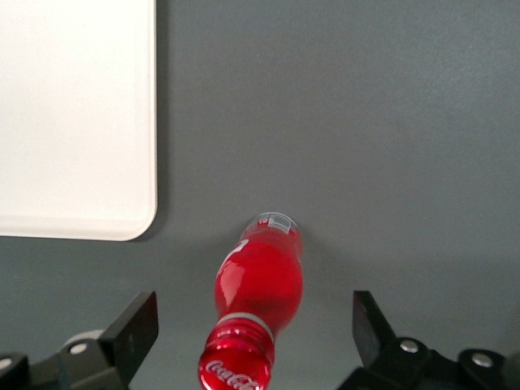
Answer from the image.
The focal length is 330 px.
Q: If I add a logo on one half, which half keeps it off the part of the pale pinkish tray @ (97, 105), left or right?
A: right
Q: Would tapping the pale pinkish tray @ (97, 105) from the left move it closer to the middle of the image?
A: yes
